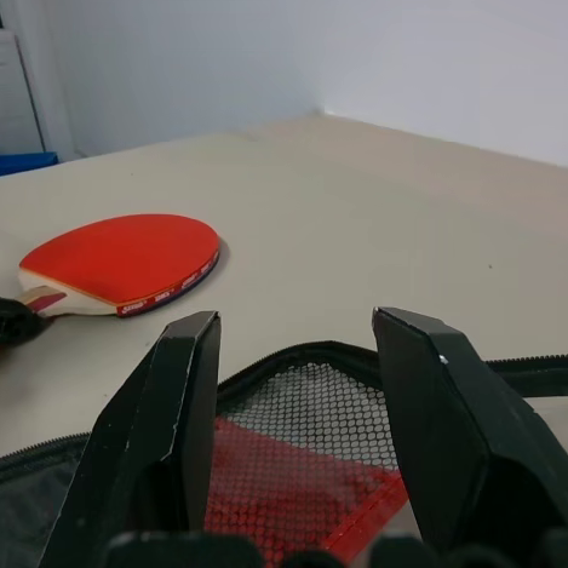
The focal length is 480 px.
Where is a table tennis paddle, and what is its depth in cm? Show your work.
Location: (68, 271)
Edge pixels: (19, 265), (213, 265)
Size in the image = 213 − 19 = 194 px
Real size ≈ 15.0 cm
Depth = focal length × real size ÷ size in the image = 480 × 15.0 ÷ 194 = 37.1 cm
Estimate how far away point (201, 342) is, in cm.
7.6
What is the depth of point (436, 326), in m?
0.08
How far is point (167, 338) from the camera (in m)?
0.08
